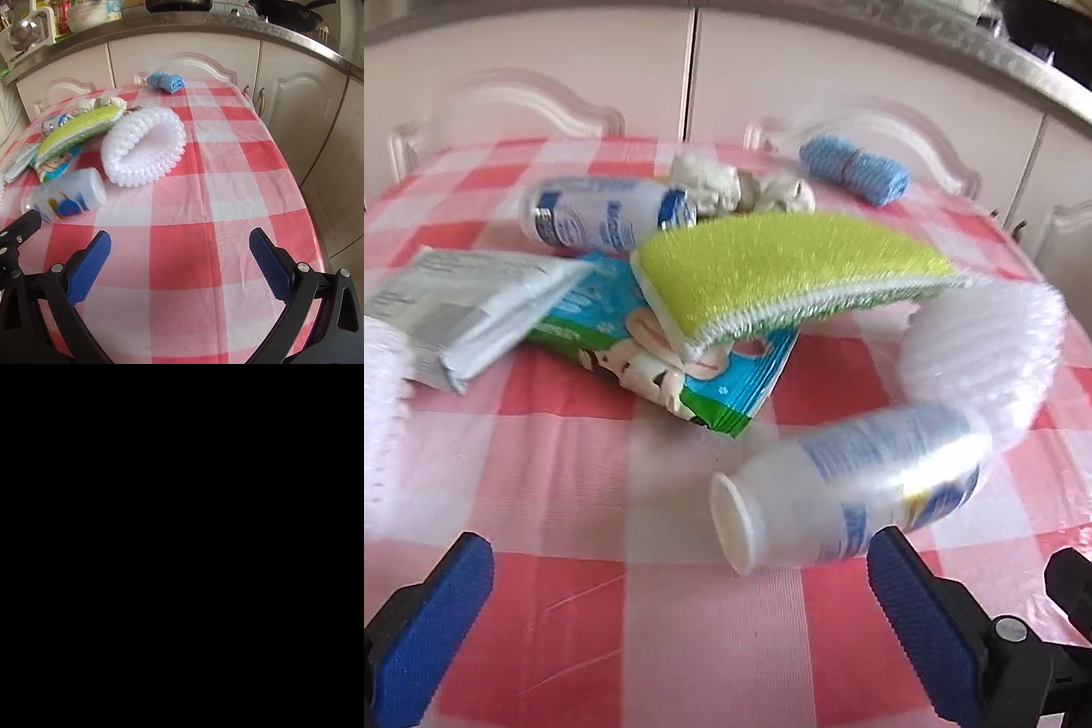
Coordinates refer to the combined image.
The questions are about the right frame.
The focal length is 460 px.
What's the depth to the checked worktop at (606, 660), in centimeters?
It's 10.8 cm away.

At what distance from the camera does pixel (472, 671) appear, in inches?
Somewhere near 3.8 in.

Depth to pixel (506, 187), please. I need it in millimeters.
Close to 316 mm.

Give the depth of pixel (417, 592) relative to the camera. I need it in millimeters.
Its depth is about 70 mm.

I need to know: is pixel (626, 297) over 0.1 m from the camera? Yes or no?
yes

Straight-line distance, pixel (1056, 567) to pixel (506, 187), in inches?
Close to 15.9 in.

